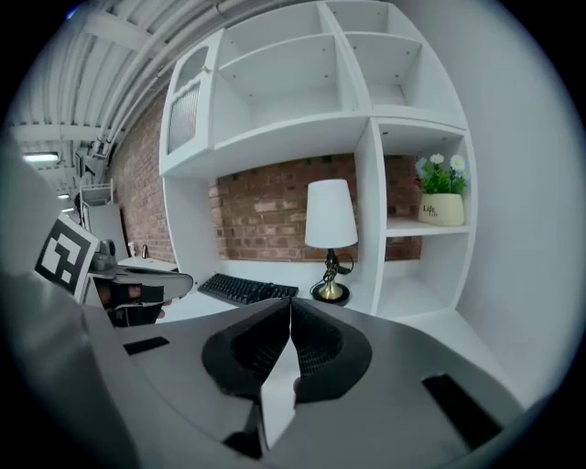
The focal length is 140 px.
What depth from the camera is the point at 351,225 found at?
0.35m

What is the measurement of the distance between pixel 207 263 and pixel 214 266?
0.05m

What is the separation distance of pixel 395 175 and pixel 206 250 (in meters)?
0.93

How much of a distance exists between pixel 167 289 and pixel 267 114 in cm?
68.0

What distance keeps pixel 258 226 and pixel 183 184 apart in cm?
40.0

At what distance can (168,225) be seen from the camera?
1.457ft

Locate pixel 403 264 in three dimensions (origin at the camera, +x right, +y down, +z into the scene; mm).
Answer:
(454, 133, 465)

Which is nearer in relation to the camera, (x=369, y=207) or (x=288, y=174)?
(x=369, y=207)

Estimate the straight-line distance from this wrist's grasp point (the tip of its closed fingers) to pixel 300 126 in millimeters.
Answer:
341

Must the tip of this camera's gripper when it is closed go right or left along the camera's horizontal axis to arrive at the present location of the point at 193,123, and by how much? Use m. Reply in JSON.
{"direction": "left", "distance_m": 0.302}

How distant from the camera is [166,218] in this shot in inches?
35.83

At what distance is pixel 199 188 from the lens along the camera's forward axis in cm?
58.2

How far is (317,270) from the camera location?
566 mm

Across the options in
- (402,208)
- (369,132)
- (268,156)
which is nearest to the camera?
(369,132)

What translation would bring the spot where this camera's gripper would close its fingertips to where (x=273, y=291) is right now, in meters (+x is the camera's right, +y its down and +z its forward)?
(-0.057, 0.162, 0.361)

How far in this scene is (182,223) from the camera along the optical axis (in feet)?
1.64

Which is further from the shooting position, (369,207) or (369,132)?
(369,207)

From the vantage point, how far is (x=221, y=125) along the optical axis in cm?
34.6

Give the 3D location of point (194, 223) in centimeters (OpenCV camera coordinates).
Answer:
(-44.3, -3.8, 55.9)

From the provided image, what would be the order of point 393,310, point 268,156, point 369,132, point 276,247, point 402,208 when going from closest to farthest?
1. point 369,132
2. point 393,310
3. point 268,156
4. point 402,208
5. point 276,247

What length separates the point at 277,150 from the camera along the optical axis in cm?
40.9

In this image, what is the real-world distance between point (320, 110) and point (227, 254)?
0.86 m

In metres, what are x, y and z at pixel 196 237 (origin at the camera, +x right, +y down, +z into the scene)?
(-0.438, 0.029, 0.567)

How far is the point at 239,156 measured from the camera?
1.346 feet

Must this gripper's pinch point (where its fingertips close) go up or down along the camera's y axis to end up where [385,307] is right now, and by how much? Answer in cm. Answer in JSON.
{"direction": "down", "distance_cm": 17.5}

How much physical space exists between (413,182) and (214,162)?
79.2 cm

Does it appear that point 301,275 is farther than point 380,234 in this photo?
Yes
